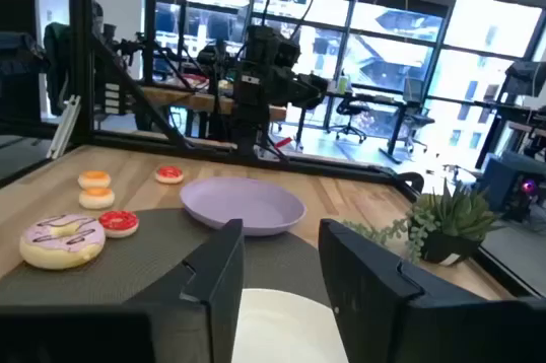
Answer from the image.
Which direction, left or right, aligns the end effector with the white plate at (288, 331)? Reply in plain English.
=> To reach the white plate at (288, 331), the hand has to go right.
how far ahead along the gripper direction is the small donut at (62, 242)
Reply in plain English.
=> Depth-wise, along the approach, the small donut at (62, 242) lies in front of the fingers by 19.2 cm.
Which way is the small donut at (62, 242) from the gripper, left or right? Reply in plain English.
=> With the gripper as reference, the small donut at (62, 242) sits to the left.
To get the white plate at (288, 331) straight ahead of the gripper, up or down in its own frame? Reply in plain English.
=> To aim directly at the white plate at (288, 331), the end effector must shift, in its own frame, down.
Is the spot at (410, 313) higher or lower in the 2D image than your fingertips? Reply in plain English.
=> In the 2D image, the spot at (410, 313) appears lower than the fingertips.
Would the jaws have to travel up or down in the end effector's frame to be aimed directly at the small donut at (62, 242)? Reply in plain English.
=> To aim directly at the small donut at (62, 242), the end effector must shift, in its own frame, down.
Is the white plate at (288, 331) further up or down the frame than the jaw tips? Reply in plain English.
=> The white plate at (288, 331) is further down in the frame.
